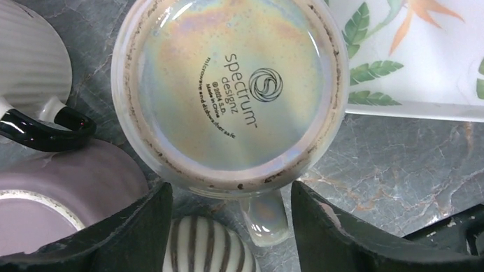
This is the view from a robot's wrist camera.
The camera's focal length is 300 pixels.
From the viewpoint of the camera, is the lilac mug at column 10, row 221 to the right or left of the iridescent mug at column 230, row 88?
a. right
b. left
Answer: b. left
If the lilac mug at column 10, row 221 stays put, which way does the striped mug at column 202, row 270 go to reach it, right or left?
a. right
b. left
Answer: b. left
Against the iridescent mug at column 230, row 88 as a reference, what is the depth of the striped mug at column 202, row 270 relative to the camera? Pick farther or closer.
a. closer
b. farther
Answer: b. farther
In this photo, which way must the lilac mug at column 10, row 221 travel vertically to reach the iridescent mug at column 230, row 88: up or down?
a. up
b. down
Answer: a. up
